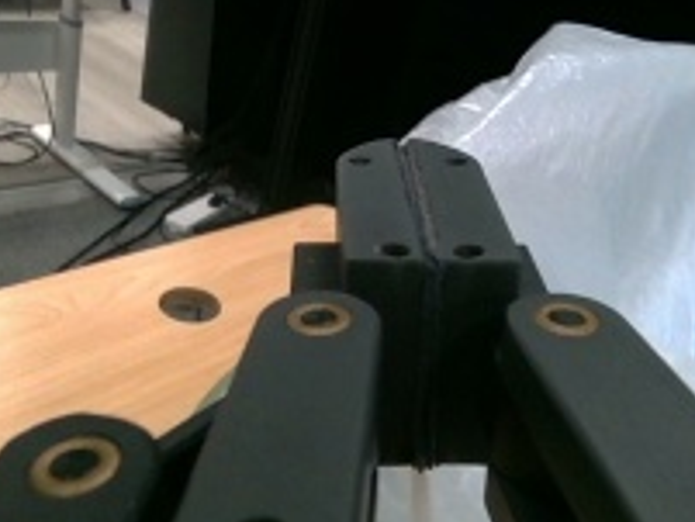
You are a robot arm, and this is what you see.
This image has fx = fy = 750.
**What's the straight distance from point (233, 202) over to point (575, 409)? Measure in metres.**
2.00m.

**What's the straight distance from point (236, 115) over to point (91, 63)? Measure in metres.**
1.15m.

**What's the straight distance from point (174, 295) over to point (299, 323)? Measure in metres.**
0.55m.

